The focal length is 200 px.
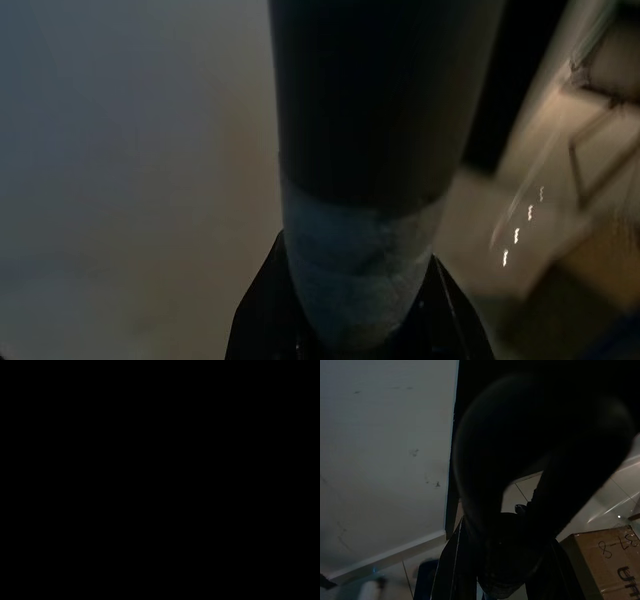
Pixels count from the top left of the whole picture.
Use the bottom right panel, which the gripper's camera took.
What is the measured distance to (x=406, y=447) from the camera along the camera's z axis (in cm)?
31.5

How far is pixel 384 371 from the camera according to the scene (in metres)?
0.213

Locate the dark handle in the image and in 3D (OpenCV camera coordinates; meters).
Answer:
[520, 560], at (0.013, 0.027, 0.068)

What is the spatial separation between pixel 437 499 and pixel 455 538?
437 mm

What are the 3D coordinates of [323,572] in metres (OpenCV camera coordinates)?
(-0.425, 0.254, 0.541)

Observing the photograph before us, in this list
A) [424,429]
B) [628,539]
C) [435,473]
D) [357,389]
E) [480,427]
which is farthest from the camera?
[628,539]

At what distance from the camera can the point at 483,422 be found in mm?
64

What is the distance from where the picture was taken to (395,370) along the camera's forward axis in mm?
216

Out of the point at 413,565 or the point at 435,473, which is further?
the point at 413,565

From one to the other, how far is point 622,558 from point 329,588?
838 mm

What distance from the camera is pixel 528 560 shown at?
6.8 centimetres

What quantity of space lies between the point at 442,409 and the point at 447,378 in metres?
0.046

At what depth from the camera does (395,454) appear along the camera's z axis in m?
0.316

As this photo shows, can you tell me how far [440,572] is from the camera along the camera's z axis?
66 millimetres

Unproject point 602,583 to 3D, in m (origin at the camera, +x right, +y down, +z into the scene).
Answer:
(0.298, 0.256, 0.493)

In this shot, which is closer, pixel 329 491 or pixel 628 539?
pixel 329 491

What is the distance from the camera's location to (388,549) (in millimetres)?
631

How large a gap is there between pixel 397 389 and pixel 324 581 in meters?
0.640
